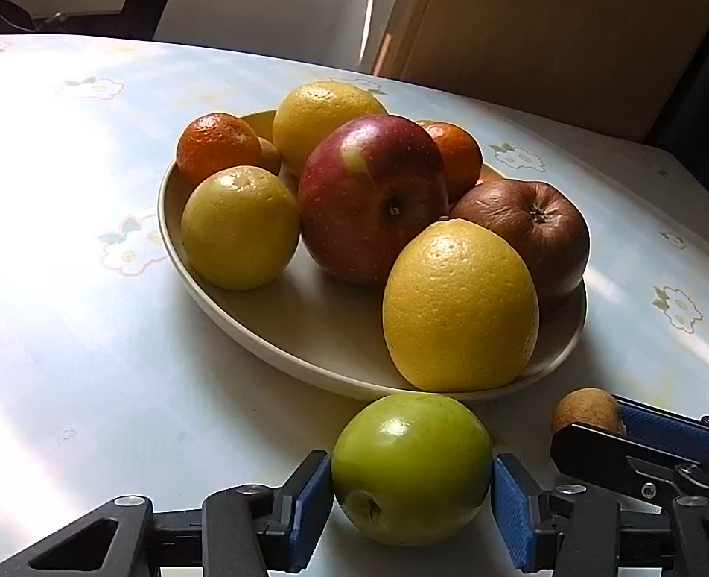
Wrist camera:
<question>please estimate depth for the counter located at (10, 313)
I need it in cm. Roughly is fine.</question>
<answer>19cm.</answer>
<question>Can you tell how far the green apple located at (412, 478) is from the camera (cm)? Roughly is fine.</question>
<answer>13cm.</answer>
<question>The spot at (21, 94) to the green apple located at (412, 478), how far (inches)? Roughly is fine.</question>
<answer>13in.</answer>
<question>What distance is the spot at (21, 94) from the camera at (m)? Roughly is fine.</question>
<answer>0.30m.</answer>
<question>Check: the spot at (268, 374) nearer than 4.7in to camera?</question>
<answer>No.</answer>
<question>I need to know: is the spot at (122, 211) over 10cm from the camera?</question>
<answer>Yes.</answer>
